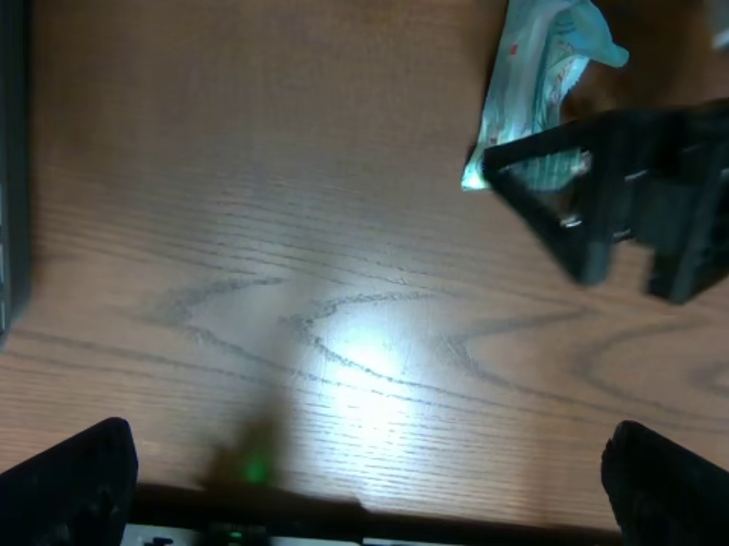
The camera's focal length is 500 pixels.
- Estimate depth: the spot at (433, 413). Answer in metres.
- 0.377 meters
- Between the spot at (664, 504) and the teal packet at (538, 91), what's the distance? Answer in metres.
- 0.229 meters
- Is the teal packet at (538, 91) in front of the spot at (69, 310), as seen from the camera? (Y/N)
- Y
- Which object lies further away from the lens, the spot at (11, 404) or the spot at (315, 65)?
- the spot at (11, 404)
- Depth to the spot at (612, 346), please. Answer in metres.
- 0.358 meters
